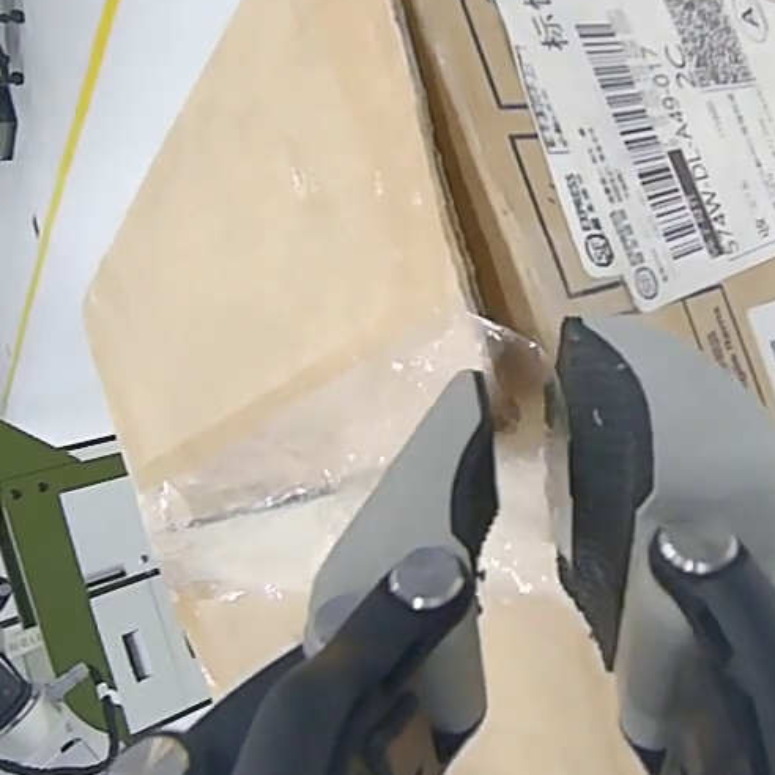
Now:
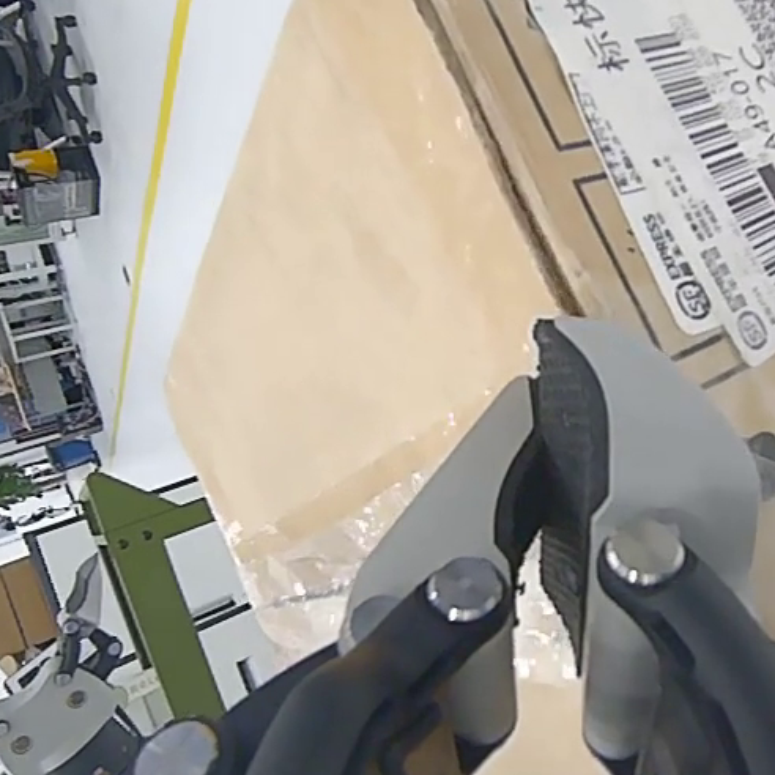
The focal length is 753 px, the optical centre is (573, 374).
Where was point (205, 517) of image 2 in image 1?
[110, 467]
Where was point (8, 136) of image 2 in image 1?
out of view
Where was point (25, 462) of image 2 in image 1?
out of view
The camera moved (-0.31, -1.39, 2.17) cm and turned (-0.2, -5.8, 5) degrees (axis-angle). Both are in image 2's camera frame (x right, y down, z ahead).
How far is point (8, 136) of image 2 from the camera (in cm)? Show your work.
Match in image 1: out of view, so can't triangulate
Depth ~ 377.1 cm
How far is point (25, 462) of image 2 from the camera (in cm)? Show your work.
Match in image 1: out of view, so can't triangulate
Depth ~ 529.8 cm
